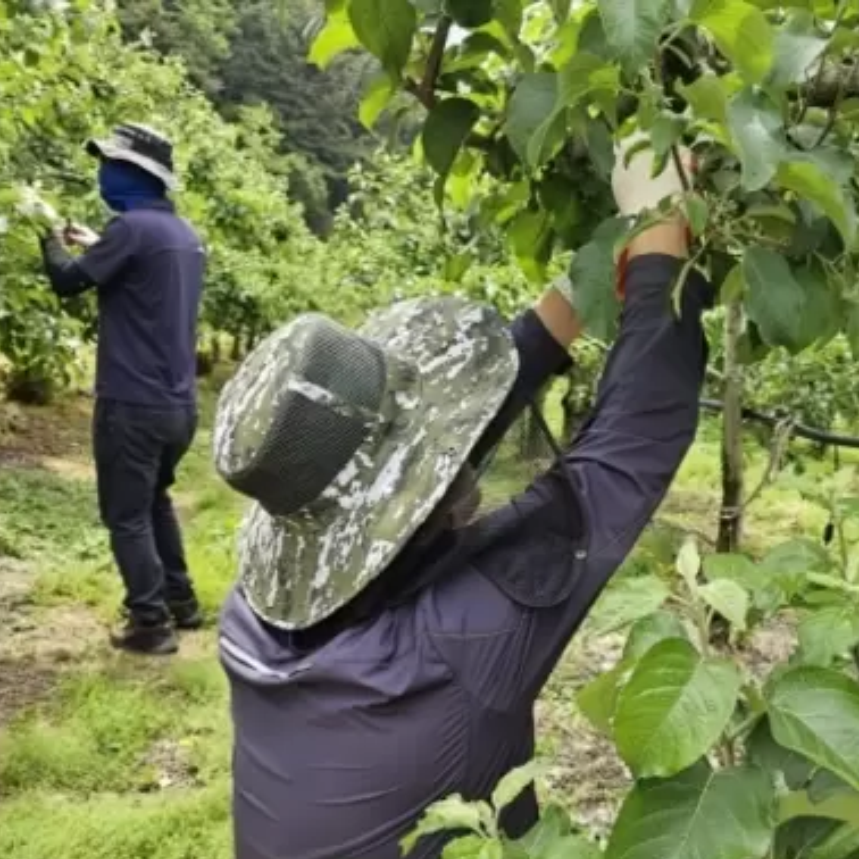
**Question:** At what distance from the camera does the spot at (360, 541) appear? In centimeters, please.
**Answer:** Roughly 182 cm.

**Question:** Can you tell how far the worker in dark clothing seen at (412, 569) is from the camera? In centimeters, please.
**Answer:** 188 cm.

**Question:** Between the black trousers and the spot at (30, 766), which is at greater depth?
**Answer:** That's the black trousers.

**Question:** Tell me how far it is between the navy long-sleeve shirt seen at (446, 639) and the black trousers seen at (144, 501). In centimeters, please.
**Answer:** Somewhere around 333 cm.

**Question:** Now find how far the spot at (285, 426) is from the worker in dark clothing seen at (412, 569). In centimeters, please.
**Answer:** Looks like 24 cm.

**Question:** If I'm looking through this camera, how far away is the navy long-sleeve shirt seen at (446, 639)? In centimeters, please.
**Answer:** Estimated at 183 cm.

